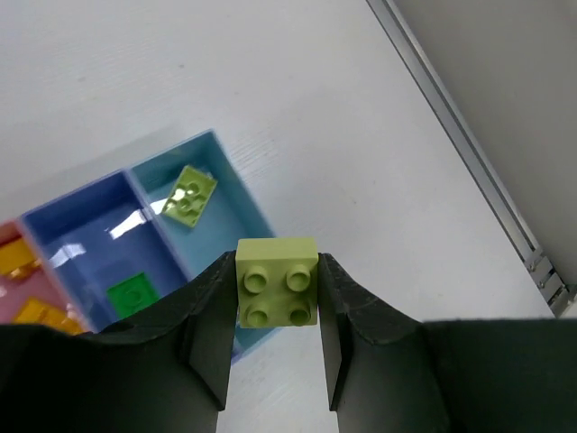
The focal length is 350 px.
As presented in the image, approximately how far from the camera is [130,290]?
0.275 metres

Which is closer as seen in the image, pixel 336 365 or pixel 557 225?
pixel 336 365

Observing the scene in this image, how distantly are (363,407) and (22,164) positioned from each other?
0.343 m

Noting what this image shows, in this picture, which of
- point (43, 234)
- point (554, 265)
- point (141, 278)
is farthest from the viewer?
point (554, 265)

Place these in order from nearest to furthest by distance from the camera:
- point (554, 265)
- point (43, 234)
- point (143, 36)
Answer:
point (43, 234) → point (143, 36) → point (554, 265)

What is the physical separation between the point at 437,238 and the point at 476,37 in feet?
0.863

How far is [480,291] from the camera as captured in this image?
452mm

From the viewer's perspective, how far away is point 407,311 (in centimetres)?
40.9

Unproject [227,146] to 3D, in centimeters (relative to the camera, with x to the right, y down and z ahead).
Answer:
(-6.5, -7.6, 36.0)

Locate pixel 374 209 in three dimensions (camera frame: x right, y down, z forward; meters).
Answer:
(0.097, -0.014, 0.412)

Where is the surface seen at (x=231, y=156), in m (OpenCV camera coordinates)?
(-0.061, -0.066, 0.360)

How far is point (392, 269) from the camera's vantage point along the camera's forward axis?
0.409 meters

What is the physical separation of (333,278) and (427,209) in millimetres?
367

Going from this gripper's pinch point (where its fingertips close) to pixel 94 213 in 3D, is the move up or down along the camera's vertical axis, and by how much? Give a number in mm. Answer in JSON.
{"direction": "up", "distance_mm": 23}

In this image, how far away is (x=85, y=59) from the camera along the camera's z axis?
1.062 ft

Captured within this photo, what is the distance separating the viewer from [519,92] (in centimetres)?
44.4

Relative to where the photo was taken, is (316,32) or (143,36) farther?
(316,32)

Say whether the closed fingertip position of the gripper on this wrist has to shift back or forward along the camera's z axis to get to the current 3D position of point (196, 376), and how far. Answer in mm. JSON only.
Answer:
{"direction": "back", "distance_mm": 68}

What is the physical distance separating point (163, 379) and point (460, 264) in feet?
1.485

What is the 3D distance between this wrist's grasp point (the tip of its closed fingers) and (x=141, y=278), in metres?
0.179

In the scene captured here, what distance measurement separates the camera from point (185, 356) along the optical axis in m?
0.074

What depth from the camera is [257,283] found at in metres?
0.134

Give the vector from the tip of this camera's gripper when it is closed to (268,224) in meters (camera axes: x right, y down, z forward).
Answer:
(-0.013, -0.014, 0.140)

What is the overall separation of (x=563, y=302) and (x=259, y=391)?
1.526 feet

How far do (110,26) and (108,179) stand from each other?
0.180m

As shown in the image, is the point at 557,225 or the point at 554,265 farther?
the point at 554,265

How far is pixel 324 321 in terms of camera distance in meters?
0.112
